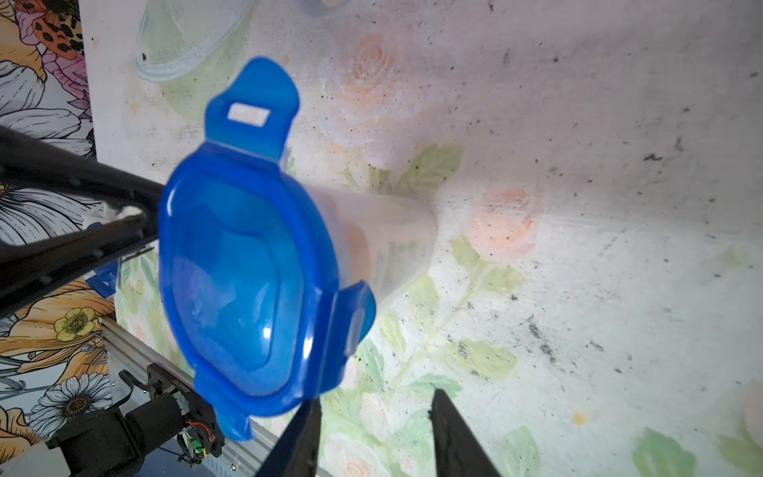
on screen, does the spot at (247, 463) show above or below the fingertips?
below
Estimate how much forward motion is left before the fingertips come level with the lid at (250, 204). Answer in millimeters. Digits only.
23
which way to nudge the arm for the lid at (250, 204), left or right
left
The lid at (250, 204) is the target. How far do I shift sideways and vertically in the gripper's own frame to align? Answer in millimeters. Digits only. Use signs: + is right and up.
(-42, 60)
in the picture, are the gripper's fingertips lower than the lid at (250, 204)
yes
